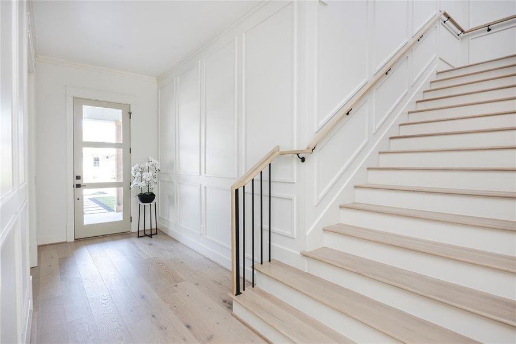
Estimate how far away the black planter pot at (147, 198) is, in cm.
448.0
